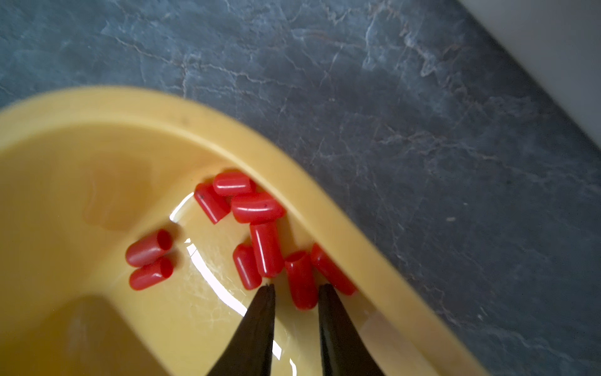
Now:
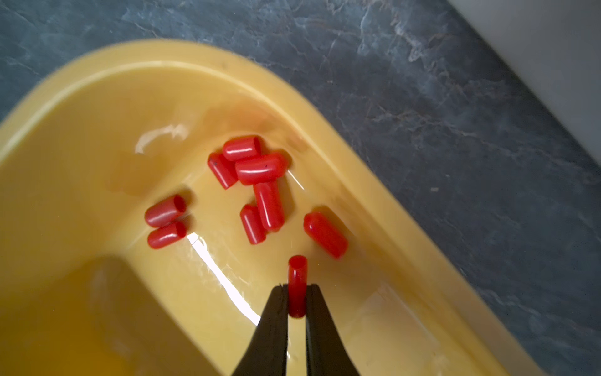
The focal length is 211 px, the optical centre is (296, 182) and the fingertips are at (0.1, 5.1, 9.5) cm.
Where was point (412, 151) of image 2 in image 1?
[425, 177]
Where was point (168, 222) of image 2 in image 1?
[152, 260]
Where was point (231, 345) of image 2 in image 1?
out of view
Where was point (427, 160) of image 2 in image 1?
[442, 187]
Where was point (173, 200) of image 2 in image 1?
[157, 237]
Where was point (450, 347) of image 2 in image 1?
out of view
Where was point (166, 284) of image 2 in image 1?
[152, 326]
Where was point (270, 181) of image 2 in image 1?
[269, 222]
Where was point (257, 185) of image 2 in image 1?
[253, 226]
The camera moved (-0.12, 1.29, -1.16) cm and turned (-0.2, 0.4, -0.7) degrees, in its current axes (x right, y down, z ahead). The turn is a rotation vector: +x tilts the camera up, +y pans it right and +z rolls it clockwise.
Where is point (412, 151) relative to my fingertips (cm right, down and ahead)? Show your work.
Same point in image 1: (425, 177)
Lens distortion: small
Without the rotation = (425, 177) rotated by (0.2, -0.4, 0.7) degrees = (423, 178)
Shift in y = 178 - 151 = 27 px
Pixels from centre = 178 - 182 = -4 px
Depth = (focal length * move down - pixels from centre * move ahead) / shift = (211 * 1.29 - (-4) * (-1.16)) / 27 = (272.19 - 4.64) / 27 = 267.55 / 27 = 9.9 cm
Right of the camera ~ 5.5 cm
Down from the camera ~ -1.3 cm
From the fingertips = (right, down, depth) - fingertips = (5.5, -1.3, 9.9) - (0.1, 5.1, 9.5) = (5.4, -6.4, 0.4) cm
If I closed now, would that point be between the fingertips? no
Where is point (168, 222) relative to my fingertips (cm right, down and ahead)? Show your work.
Same point in image 1: (152, 260)
Lens distortion: small
Without the rotation = (152, 260) rotated by (0.2, -0.4, 0.7) degrees = (149, 258)
Shift in y = 258 - 222 = 36 px
Pixels from centre = 258 - 182 = 76 px
Depth = (focal length * move down - pixels from centre * move ahead) / shift = (211 * 1.29 - 76 * (-1.16)) / 36 = (272.19 - (-88.16)) / 36 = 360.35 / 36 = 10.0 cm
Right of the camera = (x - centre x) * depth / focal length = (168 - 296) * 10.0 / 211 = -6.1 cm
Down from the camera = (y - centre y) * depth / focal length = (222 - 182) * 10.0 / 211 = 1.9 cm
From the fingertips = (right, down, depth) - fingertips = (-6.1, 1.9, 10.0) - (0.1, 5.1, 9.5) = (-6.2, -3.2, 0.5) cm
If I closed now, would that point be between the fingertips? no
